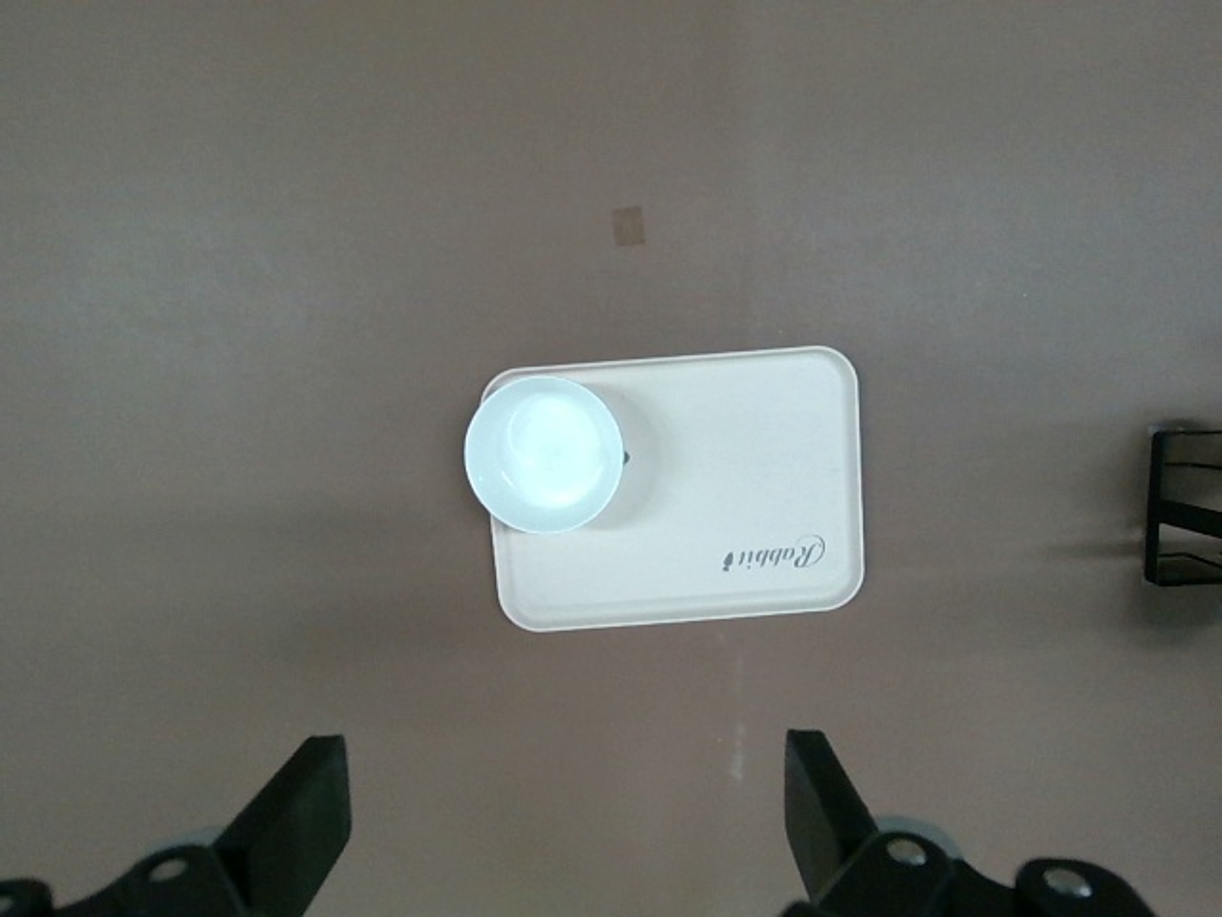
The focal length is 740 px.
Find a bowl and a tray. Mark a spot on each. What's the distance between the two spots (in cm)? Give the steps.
Bowl: at (548, 453), depth ≈ 59.2 cm
Tray: at (764, 480), depth ≈ 61.2 cm
Difference across the image ≈ 17.8 cm
Depth difference = 61.2 - 59.2 = 2.0 cm
Total distance = √(difference across the image² + depth difference²) = √(17.8² + 2.0²) = 17.9 cm
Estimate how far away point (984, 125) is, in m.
0.578
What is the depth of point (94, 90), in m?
0.573
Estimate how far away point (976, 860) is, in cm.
65.5
